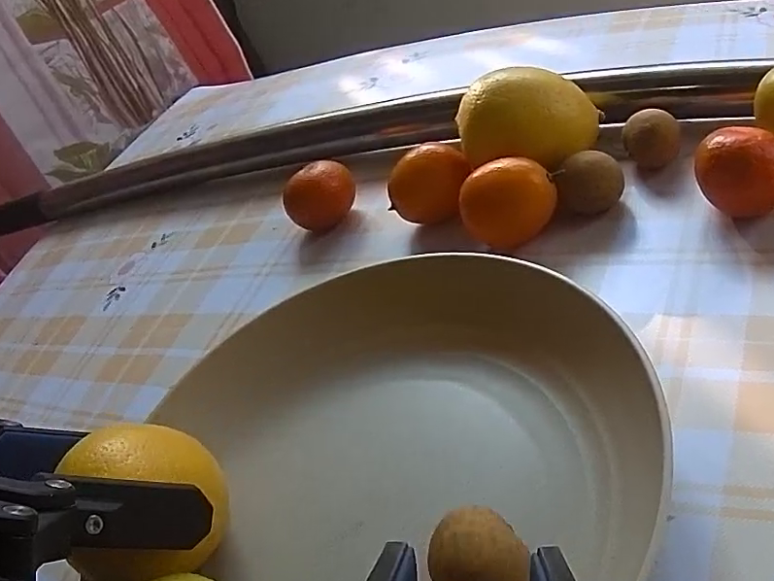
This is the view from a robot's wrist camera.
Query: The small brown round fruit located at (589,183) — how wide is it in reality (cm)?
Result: Around 2.8 centimetres.
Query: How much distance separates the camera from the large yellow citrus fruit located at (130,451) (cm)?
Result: Around 20.1 centimetres.
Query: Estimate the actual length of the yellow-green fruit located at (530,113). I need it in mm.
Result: Around 62 millimetres.
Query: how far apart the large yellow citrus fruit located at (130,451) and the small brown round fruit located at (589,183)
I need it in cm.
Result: Around 20.2 centimetres.
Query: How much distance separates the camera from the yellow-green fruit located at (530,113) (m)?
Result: Around 0.290 metres.
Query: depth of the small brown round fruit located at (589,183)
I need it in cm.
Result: Around 28.7 centimetres.
